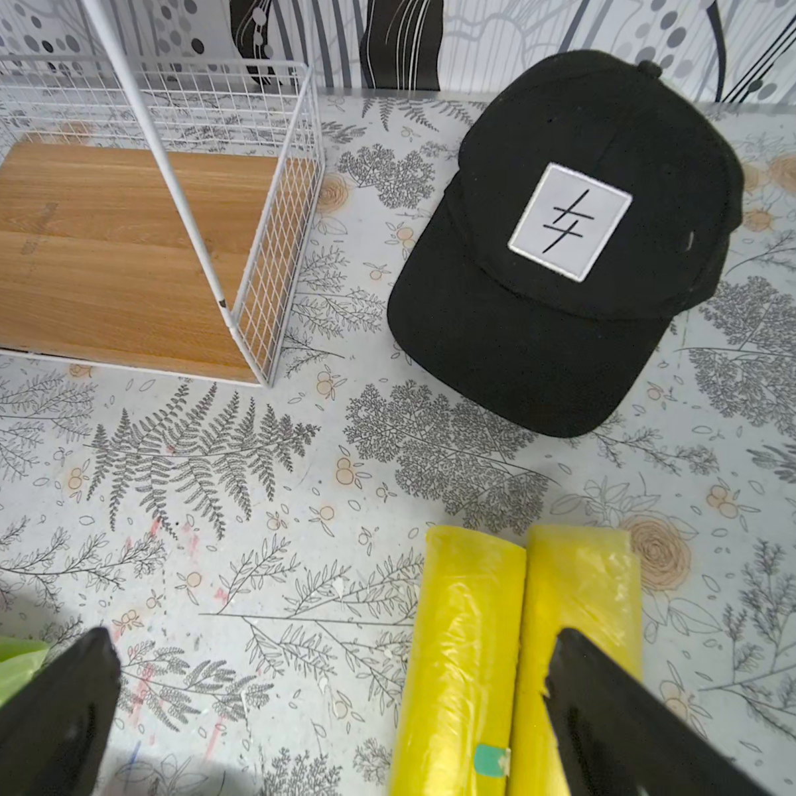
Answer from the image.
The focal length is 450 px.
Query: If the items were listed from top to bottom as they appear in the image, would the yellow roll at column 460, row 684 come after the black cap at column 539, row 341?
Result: yes
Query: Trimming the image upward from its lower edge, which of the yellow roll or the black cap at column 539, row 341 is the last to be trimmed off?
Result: the black cap
